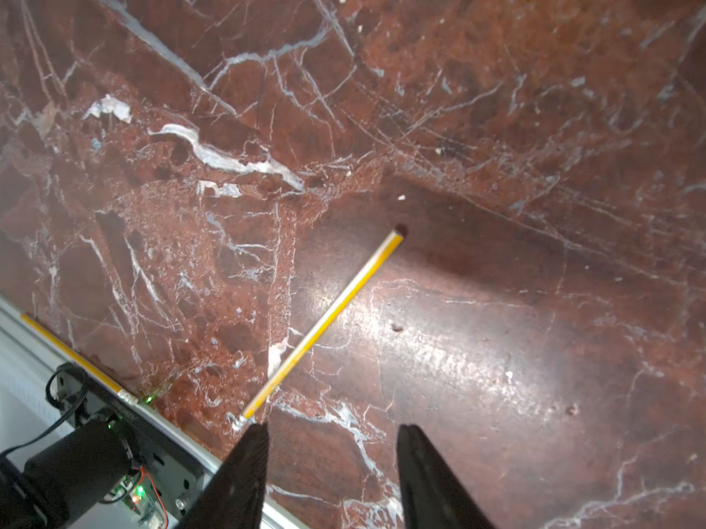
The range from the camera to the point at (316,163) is 16.4 cm.
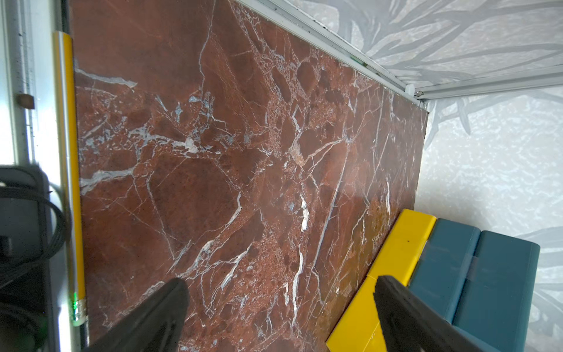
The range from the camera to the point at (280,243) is 26.8 cm.
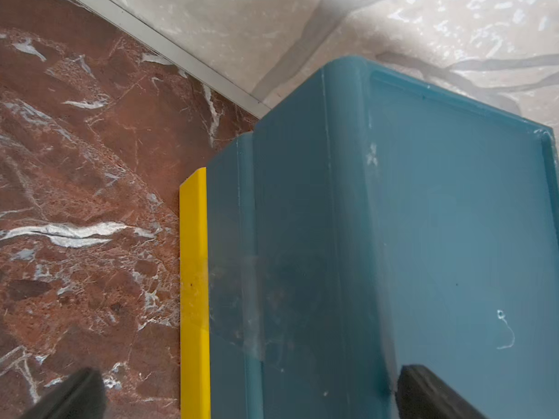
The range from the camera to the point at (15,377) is 21.2 cm.
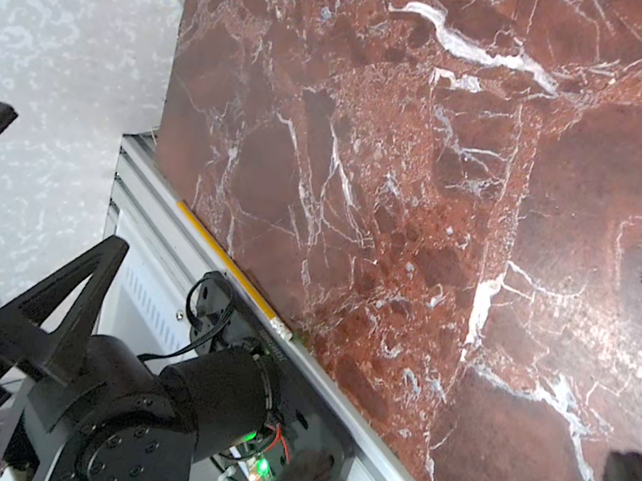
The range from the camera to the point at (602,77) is 21.5 cm.
